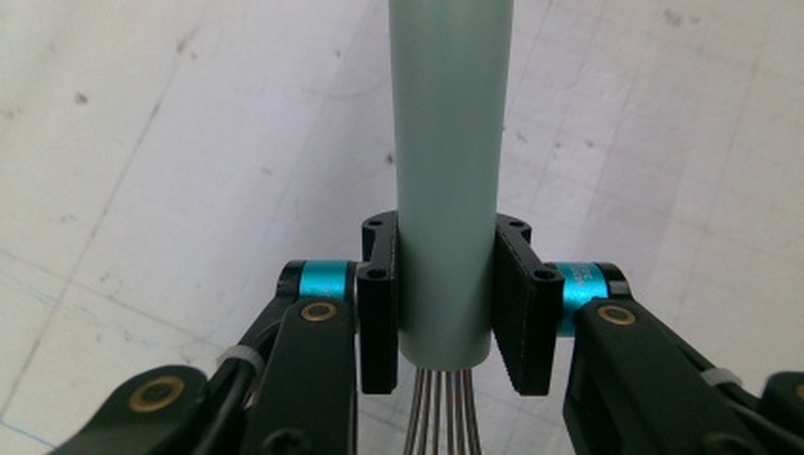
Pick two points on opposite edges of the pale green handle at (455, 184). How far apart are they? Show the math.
Real size ~ 2.0 cm
Edges: (399, 184), (495, 184)
Size in the image = 495 - 399 = 96 px
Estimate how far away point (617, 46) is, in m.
0.189
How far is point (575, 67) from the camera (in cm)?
18.9
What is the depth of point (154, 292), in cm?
18.3
